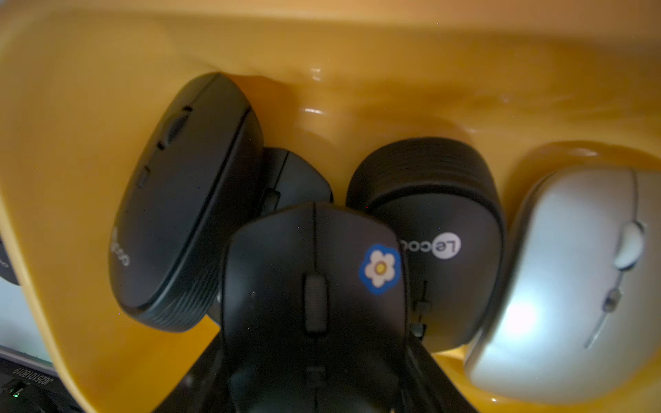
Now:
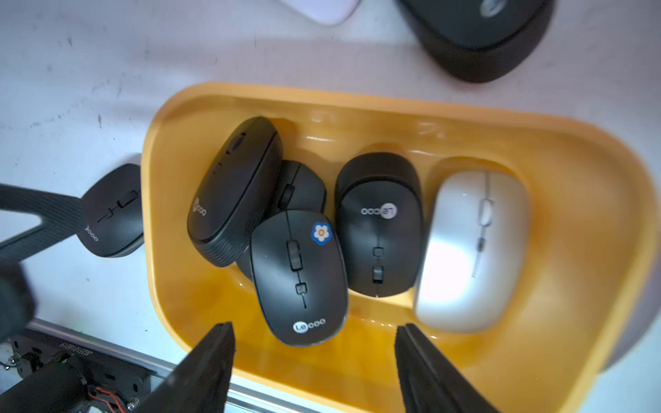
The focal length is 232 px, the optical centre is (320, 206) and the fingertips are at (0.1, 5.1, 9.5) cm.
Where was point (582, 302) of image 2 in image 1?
out of view
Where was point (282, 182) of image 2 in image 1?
[261, 188]
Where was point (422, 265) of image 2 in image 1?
[496, 326]
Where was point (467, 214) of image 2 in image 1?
[591, 247]
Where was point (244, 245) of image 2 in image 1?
[212, 297]
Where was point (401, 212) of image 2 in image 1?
[470, 247]
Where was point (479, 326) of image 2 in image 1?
[564, 398]
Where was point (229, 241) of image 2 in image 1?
[184, 298]
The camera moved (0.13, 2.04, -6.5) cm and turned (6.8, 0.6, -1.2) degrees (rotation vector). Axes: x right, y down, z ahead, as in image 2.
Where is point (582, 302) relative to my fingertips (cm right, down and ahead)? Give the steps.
Same point in image 1: out of view, so can't triangulate
Estimated depth ≈ 11.7 cm
Right of the camera ≈ 13.3 cm
Down from the camera ≈ 4.6 cm
Offset = (right, down, depth) - fingertips = (13.3, 4.6, 11.7) - (0.1, 5.1, 9.5) = (13.2, -0.5, 2.2) cm
Between the fingers? no
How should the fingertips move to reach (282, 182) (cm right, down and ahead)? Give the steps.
Same point in image 1: (261, 188)
Lens distortion: small
Without the rotation = (261, 188) rotated by (-6.8, -0.6, 1.2) degrees = (259, 214)
Disparity in y = 214 - 182 = 32 px
Pixels from centre = 214 - 206 = 8 px
Depth = (focal length × move down - pixels from centre × move ahead) / disparity = (232 × 2.04 - 8 × (-6.5)) / 32 = (473.28 - (-52)) / 32 = 525.28 / 32 = 16.4 cm
Right of the camera ≈ -2.7 cm
Down from the camera ≈ -1.5 cm
Offset = (right, down, depth) - fingertips = (-2.7, -1.5, 16.4) - (0.1, 5.1, 9.5) = (-2.8, -6.6, 6.9) cm
Between the fingers? no
